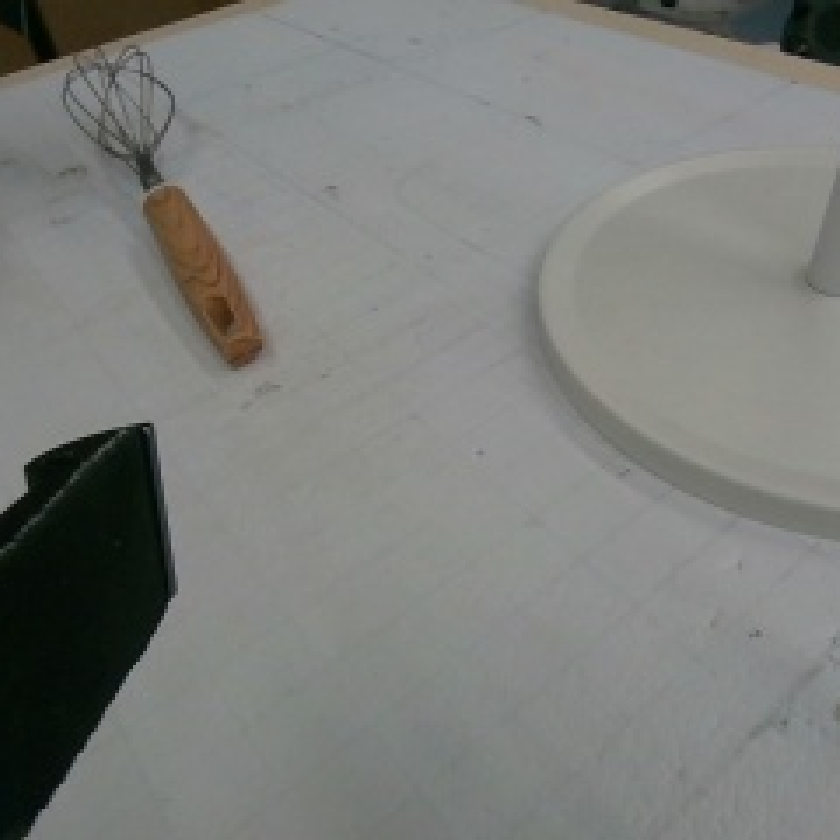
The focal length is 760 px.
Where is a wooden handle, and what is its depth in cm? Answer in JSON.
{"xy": [208, 281], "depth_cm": 29.2}
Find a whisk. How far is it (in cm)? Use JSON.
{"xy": [117, 96], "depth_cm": 49.5}
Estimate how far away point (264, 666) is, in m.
0.19
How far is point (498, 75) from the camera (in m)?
0.46
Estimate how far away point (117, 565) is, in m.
0.08
